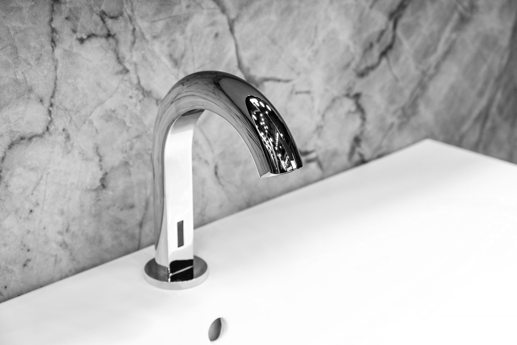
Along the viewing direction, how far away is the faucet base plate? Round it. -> 71 cm
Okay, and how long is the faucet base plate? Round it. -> 5 cm
